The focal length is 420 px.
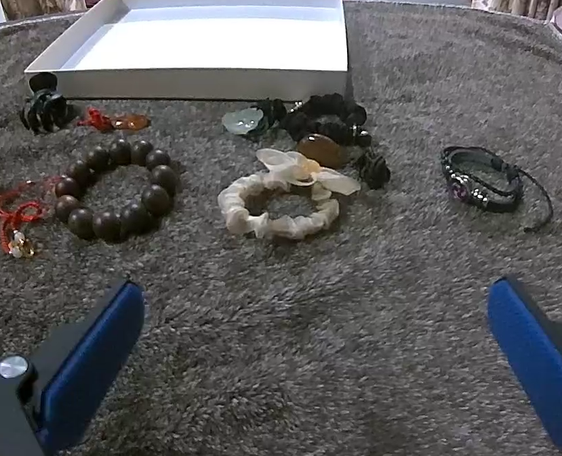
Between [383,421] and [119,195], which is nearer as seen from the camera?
[383,421]

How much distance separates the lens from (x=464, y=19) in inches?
19.40

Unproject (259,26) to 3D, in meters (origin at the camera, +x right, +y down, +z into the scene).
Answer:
(-0.029, -0.242, 0.465)

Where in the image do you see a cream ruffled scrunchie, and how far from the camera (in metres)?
[279,209], 0.278 metres

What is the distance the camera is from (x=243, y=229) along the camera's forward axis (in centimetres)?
25.3

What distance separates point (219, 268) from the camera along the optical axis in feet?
0.815

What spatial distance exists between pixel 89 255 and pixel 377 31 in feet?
1.341

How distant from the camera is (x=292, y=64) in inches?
15.87

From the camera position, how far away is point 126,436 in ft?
0.593

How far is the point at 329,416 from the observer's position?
18.9 centimetres

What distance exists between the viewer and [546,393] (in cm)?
7.4

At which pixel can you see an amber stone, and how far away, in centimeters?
(320, 148), 29.8 centimeters

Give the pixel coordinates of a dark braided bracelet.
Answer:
(489, 179)

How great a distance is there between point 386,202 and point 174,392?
182 millimetres

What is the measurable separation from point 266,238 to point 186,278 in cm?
5.6

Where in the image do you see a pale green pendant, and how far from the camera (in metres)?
(243, 120), 0.336 metres

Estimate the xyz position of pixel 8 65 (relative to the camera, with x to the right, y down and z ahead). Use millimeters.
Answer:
(-371, -196, 441)

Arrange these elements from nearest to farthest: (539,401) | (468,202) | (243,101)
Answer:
(539,401) < (468,202) < (243,101)

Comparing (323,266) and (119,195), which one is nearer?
(323,266)

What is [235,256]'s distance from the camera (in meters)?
0.254

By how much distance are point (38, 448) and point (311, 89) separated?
0.339 m
